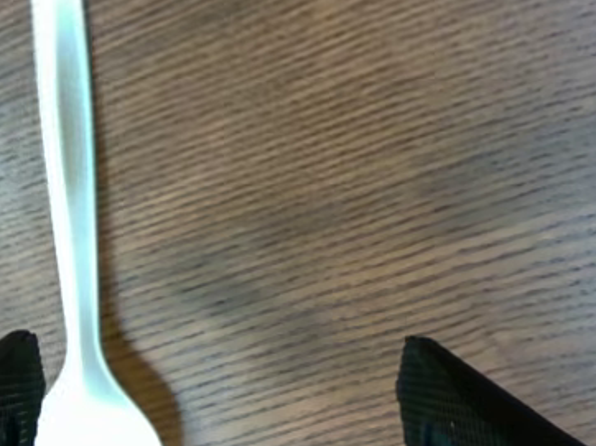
The planar move that aligns the end effector with the white spoon seen at (94, 427) is 1.2 inches left and 1.6 inches down.
In the pointing direction, the distance still to close between the jaws and the white spoon seen at (94, 427) is 0.8 inches.
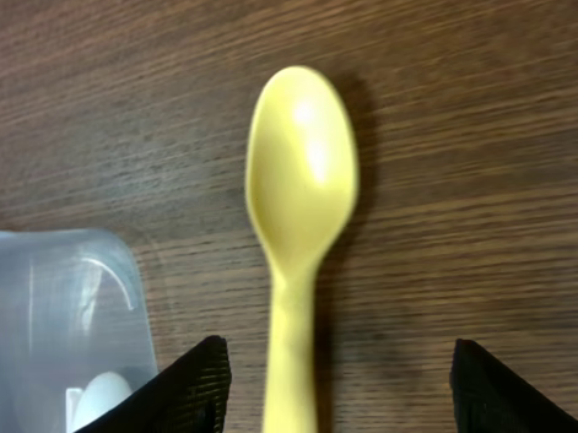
The planar move that aligns the end effector with the yellow spoon is 0.4 inches left and 1.4 inches up.
In the pointing direction, the distance still to close between the jaws and the yellow spoon is 1.3 inches.
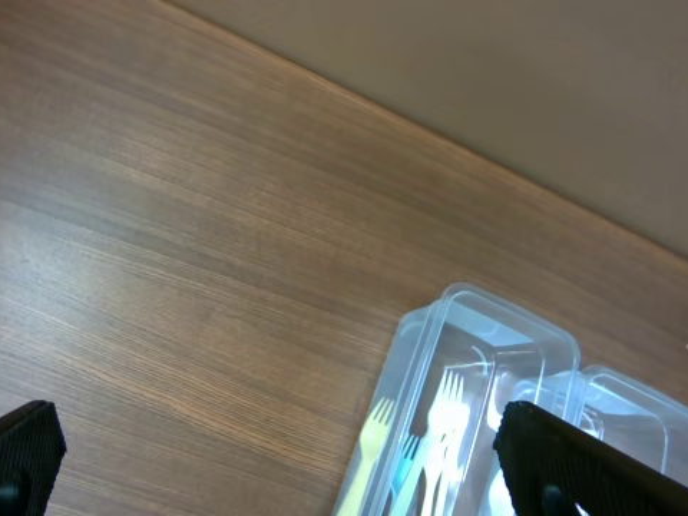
The planar move that aligns the end effector with the white plastic fork seen at (374, 432) is 3.3 inches right and 10.4 inches down.
In the pointing direction, the distance still to close between the jaws and the container seen at (470, 338) is 12.5 inches.
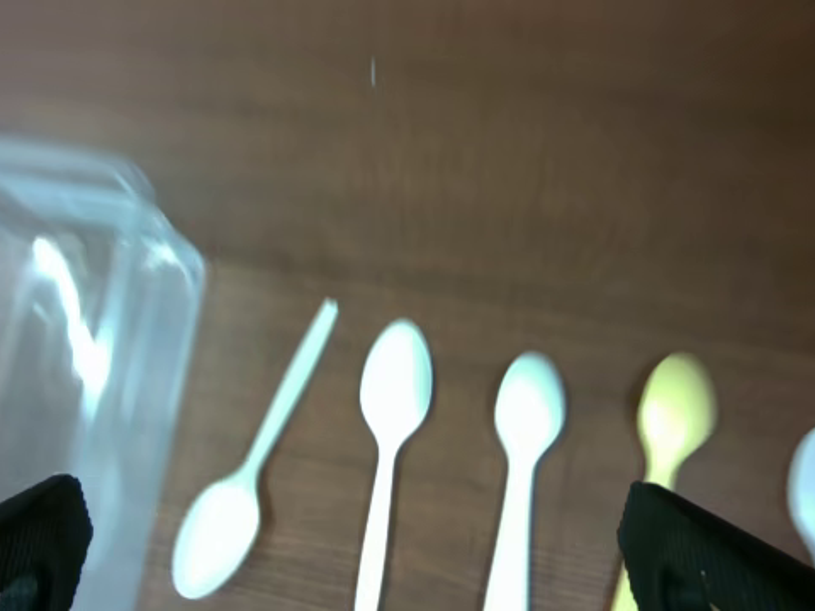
In the pointing direction, the distance still to close between the jaws and the white spoon seen at (398, 375) is 7.2 inches.
